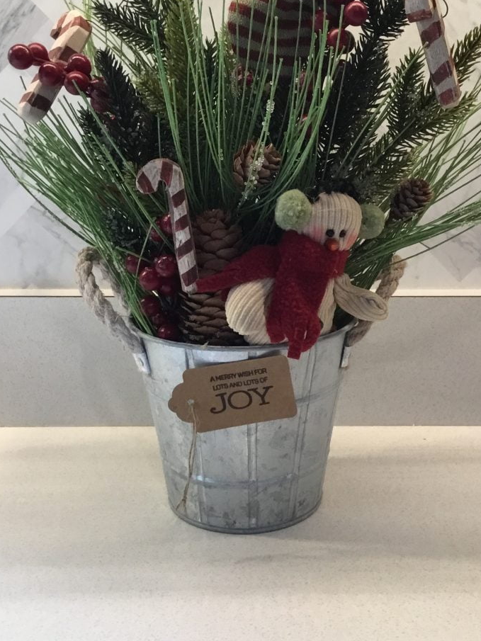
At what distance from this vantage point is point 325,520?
0.68 m

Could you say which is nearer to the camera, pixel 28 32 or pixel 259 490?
pixel 259 490

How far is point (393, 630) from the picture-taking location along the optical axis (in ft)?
1.76

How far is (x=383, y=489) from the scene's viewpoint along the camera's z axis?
726 mm

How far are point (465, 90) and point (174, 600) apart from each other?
1.73ft

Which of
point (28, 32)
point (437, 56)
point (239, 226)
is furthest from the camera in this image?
point (28, 32)

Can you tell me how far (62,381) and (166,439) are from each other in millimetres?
237

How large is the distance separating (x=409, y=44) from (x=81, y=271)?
0.39m

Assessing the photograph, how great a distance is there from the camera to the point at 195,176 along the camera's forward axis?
559 millimetres

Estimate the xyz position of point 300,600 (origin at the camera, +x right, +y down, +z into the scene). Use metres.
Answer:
(0.04, 0.20, 0.57)

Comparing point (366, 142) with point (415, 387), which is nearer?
point (366, 142)

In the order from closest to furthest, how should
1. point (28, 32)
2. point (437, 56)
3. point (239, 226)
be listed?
point (437, 56)
point (239, 226)
point (28, 32)

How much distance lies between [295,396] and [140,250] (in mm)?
157

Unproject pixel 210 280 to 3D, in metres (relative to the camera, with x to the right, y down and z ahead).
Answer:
(-0.02, -0.03, 0.54)

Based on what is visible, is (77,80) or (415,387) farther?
(415,387)

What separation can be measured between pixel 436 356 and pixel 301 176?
0.34 m

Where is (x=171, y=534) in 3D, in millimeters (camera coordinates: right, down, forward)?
(-55, 172, 661)

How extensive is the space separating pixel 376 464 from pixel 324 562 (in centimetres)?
18

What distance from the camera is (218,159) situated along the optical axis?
0.53 m

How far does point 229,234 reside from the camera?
0.56m

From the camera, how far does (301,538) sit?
65cm

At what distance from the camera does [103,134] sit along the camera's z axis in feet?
1.83

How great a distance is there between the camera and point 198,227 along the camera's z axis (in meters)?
0.55
